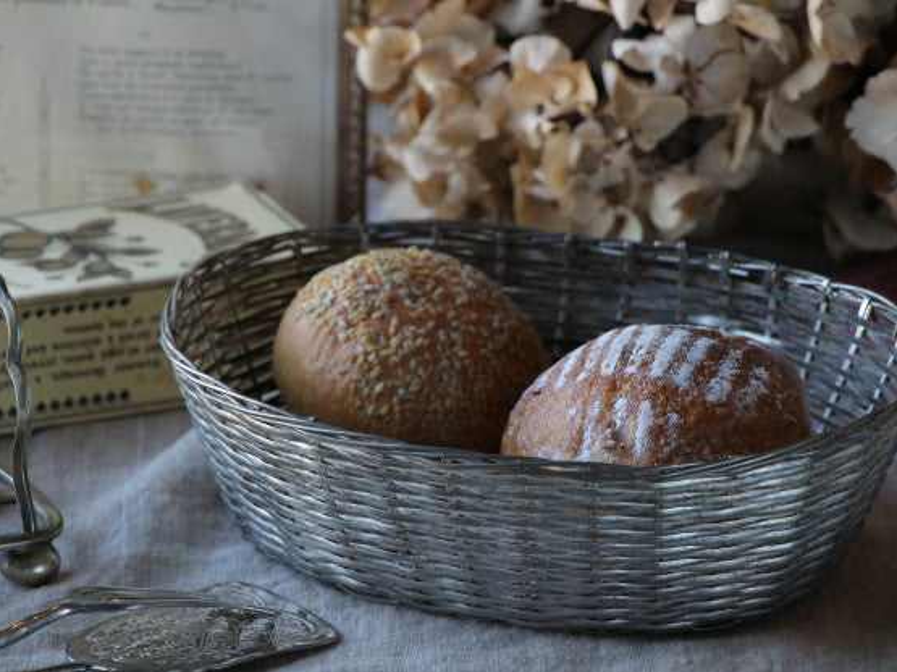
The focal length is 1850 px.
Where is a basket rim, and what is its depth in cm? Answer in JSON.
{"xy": [548, 466], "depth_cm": 55.8}
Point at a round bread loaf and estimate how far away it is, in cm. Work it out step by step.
Pixel: (660, 399)
Opposite edges: (511, 412), (802, 390)
Apparent size = sqrt((802 - 511)^2 + (412 - 390)^2) = 292 px
Physical size ≈ 9.6 cm
Distance from the camera = focal length * physical size / apparent size = 1850 * 9.6 / 292 = 60.8 cm
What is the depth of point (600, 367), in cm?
62.0
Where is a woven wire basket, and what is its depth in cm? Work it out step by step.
Pixel: (550, 506)
Opposite edges: (194, 422), (892, 454)
Apparent size = sqrt((892 - 194)^2 + (454 - 422)^2) = 699 px
Physical size ≈ 22.8 cm
Distance from the camera = focal length * physical size / apparent size = 1850 * 22.8 / 699 = 60.3 cm
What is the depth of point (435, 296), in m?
0.687
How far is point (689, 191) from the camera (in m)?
0.793
